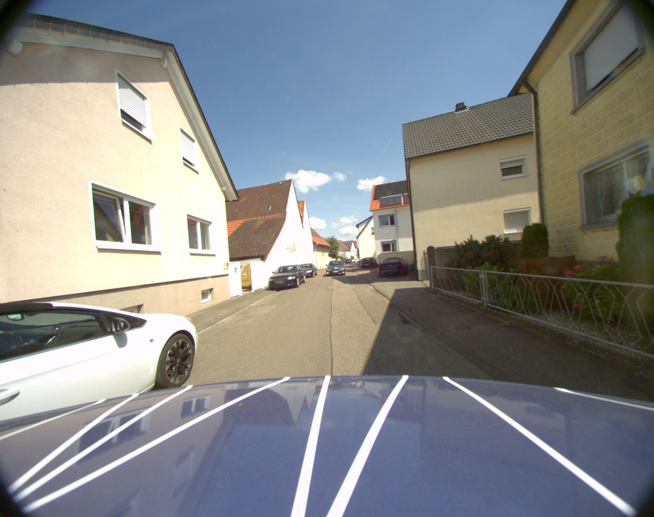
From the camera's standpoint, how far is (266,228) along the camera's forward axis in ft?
64.8

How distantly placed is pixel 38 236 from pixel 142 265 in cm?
214

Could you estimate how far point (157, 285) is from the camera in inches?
253

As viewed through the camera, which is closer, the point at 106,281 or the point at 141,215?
the point at 106,281

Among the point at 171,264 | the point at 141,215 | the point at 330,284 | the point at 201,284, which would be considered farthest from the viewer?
the point at 330,284

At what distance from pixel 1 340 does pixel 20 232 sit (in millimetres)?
3364

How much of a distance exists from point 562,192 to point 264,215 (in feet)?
68.0

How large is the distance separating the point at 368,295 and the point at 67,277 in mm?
9068

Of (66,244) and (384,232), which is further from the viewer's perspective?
(384,232)

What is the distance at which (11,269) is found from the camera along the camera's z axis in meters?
3.53

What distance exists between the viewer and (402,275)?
17.0 m

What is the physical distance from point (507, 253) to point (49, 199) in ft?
36.9

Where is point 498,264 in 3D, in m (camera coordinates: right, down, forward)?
(5.36, 0.12, 7.21)

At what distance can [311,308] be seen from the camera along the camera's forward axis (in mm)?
7908

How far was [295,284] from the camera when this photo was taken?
13.6 m

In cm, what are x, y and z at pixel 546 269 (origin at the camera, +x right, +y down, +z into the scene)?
(480, 19, 506)

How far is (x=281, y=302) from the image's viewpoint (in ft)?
32.8

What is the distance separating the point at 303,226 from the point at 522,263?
25733 mm

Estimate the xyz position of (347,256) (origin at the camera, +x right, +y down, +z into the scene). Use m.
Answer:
(6.51, -1.54, 77.14)

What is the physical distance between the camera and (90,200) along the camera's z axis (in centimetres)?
498

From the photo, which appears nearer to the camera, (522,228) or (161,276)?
(161,276)

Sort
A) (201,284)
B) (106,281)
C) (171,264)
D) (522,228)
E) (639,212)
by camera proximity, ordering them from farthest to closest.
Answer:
(522,228) > (201,284) > (171,264) > (106,281) > (639,212)

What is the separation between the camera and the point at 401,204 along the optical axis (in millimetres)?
24139
